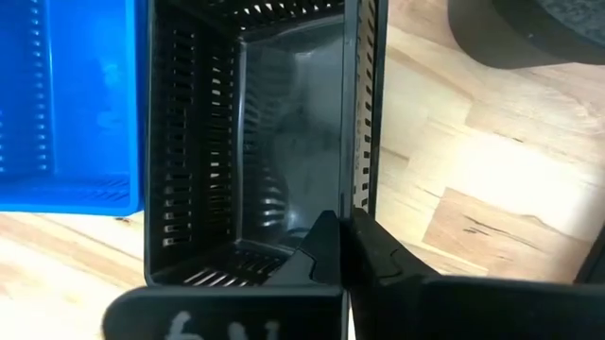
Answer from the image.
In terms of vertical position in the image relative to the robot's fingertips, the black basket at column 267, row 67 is further up.
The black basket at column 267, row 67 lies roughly 13.0 centimetres from the fingertips.
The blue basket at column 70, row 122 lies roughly 22.4 centimetres from the fingertips.
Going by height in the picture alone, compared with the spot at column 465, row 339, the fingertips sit higher.
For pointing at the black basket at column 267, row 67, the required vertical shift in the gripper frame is up.
